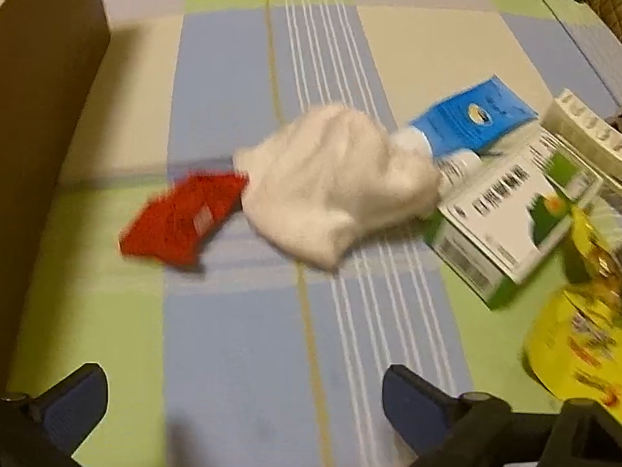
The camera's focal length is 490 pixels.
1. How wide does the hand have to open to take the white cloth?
8.2 centimetres
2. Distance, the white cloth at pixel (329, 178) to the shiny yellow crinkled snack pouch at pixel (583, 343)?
15.9 centimetres
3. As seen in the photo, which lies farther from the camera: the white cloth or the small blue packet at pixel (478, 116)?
The small blue packet
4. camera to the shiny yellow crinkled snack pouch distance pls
20.5 centimetres
